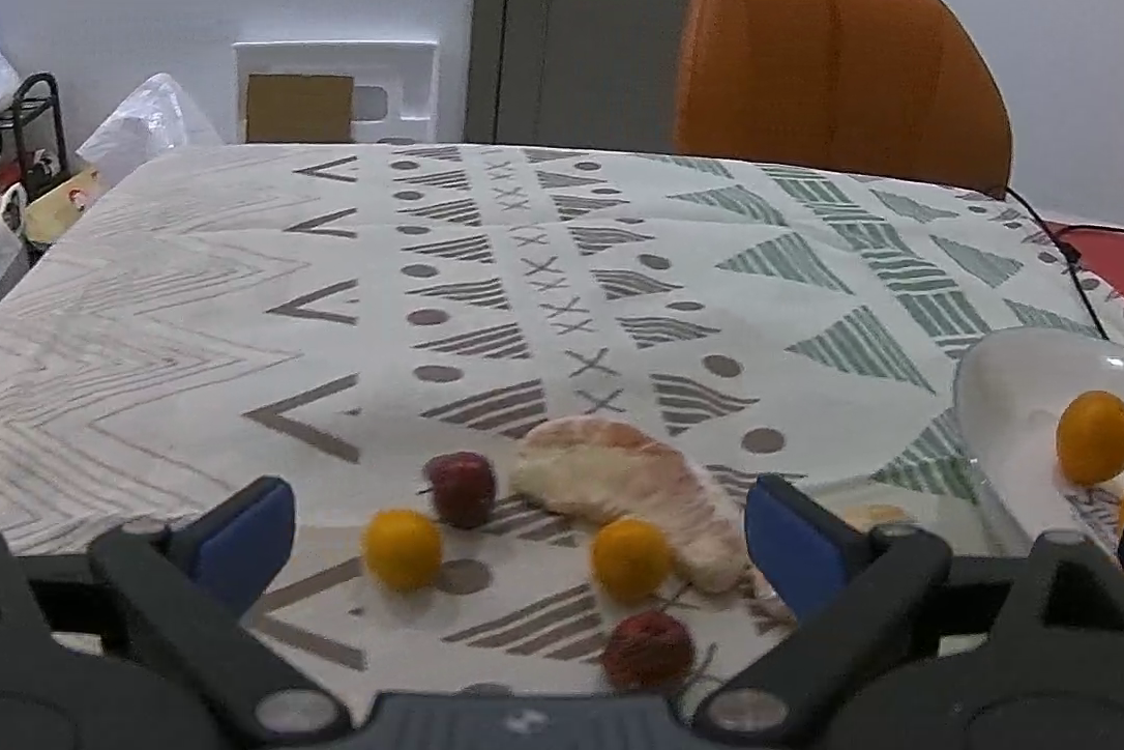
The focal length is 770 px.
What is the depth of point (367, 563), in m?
0.218
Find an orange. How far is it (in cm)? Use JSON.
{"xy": [1096, 436], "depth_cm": 25.8}
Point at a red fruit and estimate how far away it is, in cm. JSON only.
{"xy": [462, 488], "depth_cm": 24.0}
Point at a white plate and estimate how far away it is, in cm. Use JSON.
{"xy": [1008, 379], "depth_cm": 30.0}
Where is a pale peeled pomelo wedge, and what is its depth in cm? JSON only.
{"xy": [636, 503], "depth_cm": 24.5}
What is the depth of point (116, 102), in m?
1.597
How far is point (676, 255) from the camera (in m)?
0.418
